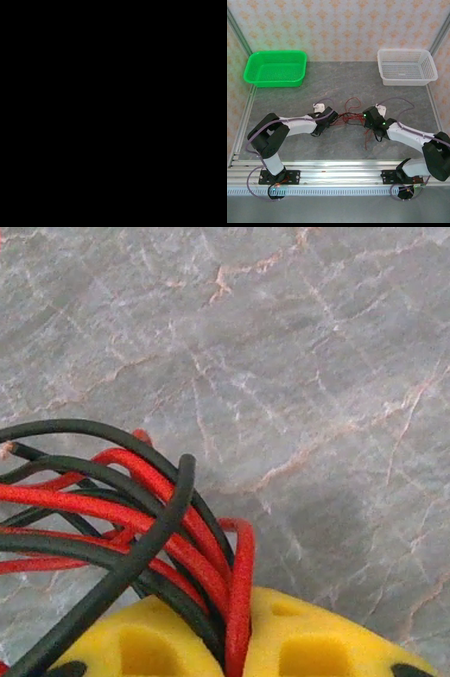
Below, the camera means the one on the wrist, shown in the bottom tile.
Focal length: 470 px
Point (379, 442) appears at a camera distance of 5 inches.
Point (358, 327) appears at a camera distance of 6 inches.
Point (298, 321) appears at a camera distance of 6 inches.
Point (369, 469) appears at a camera distance of 5 inches.
Point (310, 645) appears at a camera distance of 3 inches.
Point (360, 355) appears at a camera distance of 6 inches.
